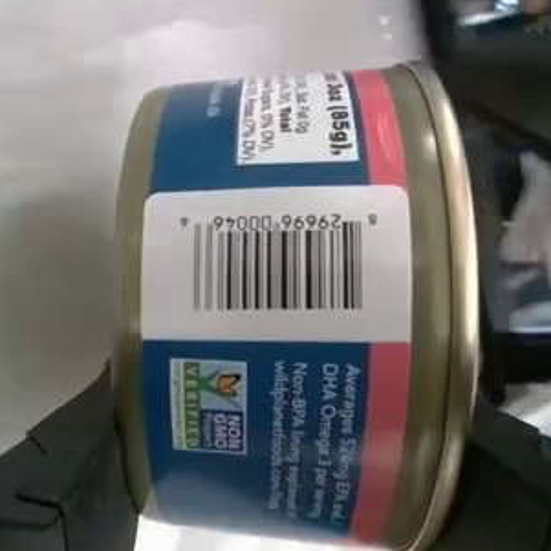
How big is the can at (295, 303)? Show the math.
True size ≈ 6.8 cm
Opposite edges: (295, 75), (295, 537)
Apparent size = 537 - 75 = 462 px
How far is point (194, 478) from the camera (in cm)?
8.0
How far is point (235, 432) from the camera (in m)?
0.076
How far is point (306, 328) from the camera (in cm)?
7.3
